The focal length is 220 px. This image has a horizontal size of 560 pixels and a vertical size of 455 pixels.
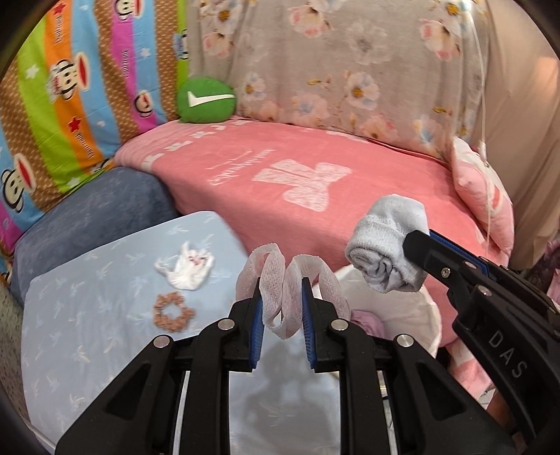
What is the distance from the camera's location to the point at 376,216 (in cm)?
12.8

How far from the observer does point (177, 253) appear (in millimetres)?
410

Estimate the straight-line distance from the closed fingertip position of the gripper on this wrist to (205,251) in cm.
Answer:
32.7

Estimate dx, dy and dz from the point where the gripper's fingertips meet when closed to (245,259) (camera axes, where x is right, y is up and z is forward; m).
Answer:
(-0.077, -0.027, 0.285)

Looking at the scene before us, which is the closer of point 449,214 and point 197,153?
point 449,214

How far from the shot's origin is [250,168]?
615mm

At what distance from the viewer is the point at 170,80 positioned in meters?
0.85

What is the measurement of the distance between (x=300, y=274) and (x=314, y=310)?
0.03 m

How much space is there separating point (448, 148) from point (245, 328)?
1039 millimetres

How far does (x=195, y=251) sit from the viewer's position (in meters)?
0.41

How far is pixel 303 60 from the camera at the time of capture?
2.503 feet

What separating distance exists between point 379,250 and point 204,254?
0.36m

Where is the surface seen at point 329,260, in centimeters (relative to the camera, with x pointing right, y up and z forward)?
(9.9, -7.0, 46.7)

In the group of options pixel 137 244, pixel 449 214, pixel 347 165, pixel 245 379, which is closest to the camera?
pixel 245 379

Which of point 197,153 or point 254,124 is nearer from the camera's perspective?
point 197,153

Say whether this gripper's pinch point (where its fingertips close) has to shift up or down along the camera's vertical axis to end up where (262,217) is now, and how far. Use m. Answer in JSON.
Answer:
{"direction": "up", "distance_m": 0.060}

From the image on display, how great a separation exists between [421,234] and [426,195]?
0.58 meters

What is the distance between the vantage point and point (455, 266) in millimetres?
79

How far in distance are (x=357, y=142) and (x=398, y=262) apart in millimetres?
869

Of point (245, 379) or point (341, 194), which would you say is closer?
point (245, 379)

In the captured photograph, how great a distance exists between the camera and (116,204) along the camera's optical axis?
57.1 cm

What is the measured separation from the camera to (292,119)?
3.373 ft

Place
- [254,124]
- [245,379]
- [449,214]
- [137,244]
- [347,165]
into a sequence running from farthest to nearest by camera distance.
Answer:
[254,124]
[347,165]
[449,214]
[137,244]
[245,379]

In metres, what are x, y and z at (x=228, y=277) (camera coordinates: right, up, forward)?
(-0.103, -0.089, 0.377)

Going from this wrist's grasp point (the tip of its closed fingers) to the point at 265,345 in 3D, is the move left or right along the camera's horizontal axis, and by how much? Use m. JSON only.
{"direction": "left", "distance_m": 0.028}

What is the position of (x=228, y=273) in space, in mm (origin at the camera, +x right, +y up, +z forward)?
(-104, -83, 384)

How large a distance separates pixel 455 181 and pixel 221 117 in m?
1.17
